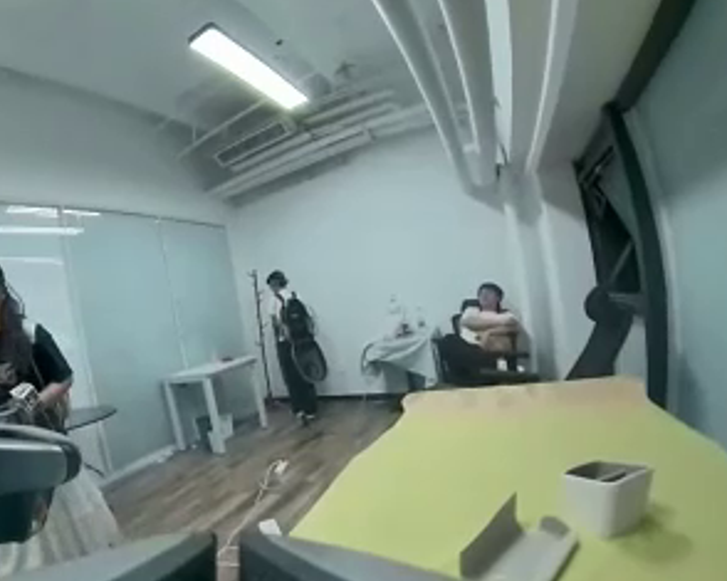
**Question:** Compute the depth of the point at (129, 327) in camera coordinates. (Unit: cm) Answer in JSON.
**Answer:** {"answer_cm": 275.8}

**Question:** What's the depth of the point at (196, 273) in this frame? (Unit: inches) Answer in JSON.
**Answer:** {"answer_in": 145.3}

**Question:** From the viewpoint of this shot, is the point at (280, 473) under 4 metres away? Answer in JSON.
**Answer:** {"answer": true}

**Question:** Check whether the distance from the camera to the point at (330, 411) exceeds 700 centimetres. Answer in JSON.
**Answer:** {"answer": false}

